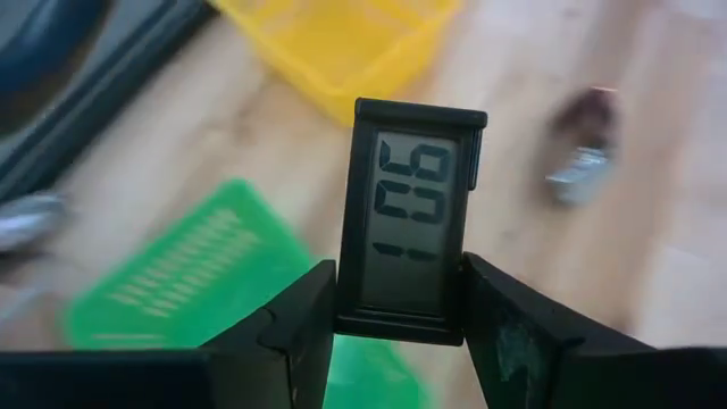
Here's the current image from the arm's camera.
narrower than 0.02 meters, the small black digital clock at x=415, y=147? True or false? false
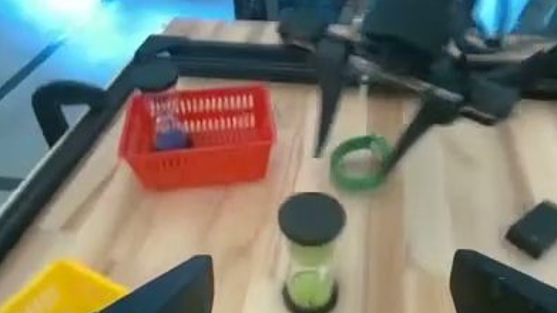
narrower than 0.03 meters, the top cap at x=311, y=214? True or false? false
